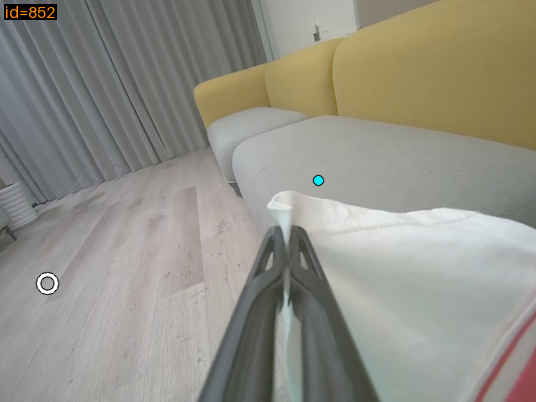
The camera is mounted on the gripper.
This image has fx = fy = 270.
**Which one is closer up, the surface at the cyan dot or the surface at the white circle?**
the surface at the cyan dot

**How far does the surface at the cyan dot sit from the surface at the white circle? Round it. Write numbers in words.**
five feet

